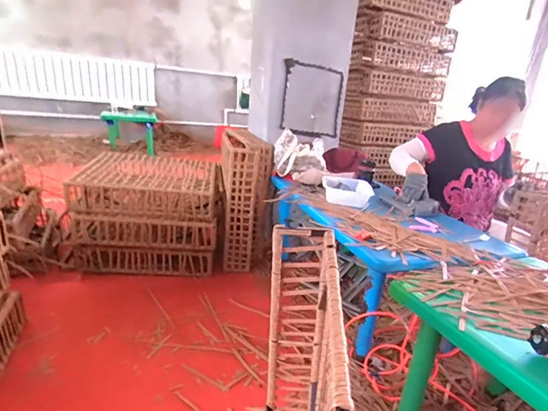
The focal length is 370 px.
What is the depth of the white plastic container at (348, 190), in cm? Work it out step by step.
Endpoints: (322, 184), (374, 194)
Physical size: about 23.4 cm
Size in pixels = sqrt((374 - 322)^2 + (194 - 184)^2) = 53 px
Depth = focal length * physical size / size in pixels = 370 * 23.4 / 53 = 163.4 cm
